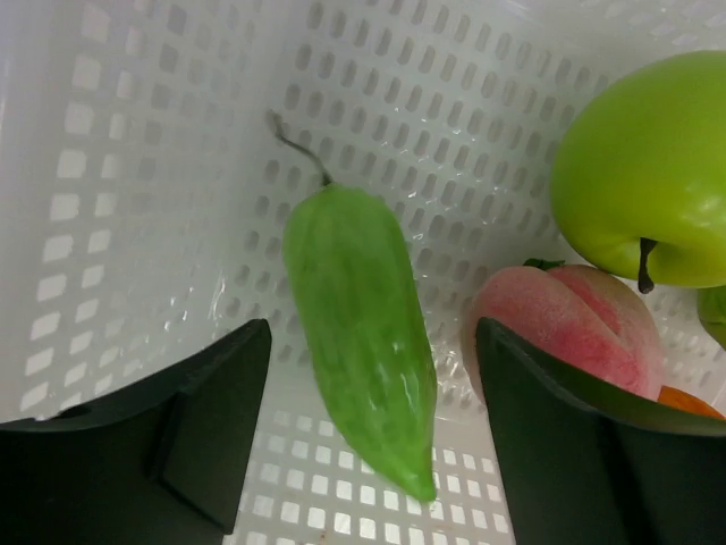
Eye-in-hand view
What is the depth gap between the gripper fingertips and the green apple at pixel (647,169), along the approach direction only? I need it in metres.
0.027 m
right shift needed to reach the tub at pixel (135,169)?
no
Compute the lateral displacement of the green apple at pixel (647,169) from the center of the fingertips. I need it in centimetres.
right by 8.2 cm
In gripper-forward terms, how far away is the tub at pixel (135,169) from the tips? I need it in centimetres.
2.4 cm
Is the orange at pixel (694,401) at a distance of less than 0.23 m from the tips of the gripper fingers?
yes
